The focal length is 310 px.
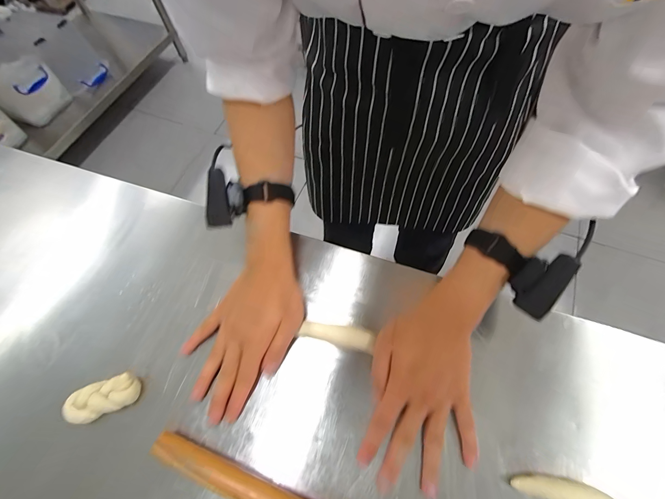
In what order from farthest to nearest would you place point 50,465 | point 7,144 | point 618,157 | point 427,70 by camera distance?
point 7,144 > point 427,70 > point 50,465 > point 618,157

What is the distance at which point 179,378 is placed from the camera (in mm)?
361

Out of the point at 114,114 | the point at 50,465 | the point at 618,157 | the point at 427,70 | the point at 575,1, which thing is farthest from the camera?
the point at 114,114

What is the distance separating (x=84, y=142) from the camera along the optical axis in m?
1.345

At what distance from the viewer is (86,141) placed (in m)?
1.353

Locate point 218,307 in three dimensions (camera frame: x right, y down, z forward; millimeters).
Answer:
(-142, 72, 381)

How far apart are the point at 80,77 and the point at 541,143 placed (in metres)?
1.674

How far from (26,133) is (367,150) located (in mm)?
1337

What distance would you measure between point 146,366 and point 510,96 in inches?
25.27

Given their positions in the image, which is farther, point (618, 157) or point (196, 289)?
point (196, 289)

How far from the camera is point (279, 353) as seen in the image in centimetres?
35.6

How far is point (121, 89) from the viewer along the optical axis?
1455 millimetres

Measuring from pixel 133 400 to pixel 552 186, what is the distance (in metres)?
0.486

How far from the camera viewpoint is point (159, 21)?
210.7 cm

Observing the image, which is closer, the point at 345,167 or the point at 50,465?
the point at 50,465

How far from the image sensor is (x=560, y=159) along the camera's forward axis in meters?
0.275

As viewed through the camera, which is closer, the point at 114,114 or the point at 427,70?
the point at 427,70

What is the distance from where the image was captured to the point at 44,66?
1110mm

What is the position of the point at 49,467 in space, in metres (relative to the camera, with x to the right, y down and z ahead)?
(-0.291, 0.225, 0.317)

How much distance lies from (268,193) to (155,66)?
172.6 cm

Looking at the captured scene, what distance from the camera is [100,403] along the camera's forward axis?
1.100 feet

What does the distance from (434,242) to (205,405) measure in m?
0.686

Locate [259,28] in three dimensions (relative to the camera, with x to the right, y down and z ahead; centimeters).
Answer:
(-7.1, -21.6, 30.1)
